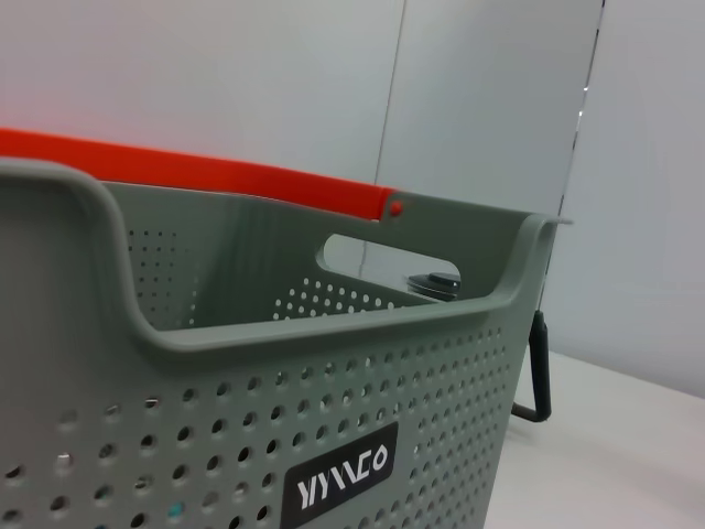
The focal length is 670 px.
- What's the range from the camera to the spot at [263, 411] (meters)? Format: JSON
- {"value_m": 0.188}
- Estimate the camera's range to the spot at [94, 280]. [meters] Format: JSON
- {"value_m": 0.137}
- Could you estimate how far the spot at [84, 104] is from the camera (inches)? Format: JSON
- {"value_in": 16.1}
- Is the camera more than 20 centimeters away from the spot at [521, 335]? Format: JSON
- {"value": true}
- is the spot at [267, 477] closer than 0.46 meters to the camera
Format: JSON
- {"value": true}
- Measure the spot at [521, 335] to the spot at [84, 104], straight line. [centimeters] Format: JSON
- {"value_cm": 28.8}
